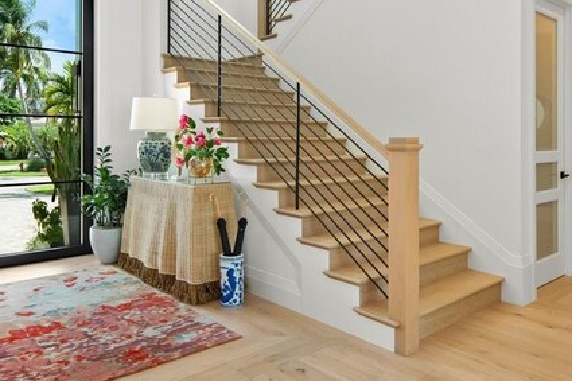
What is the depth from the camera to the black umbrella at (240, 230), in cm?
335.2
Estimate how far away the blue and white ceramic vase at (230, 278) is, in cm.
328.7
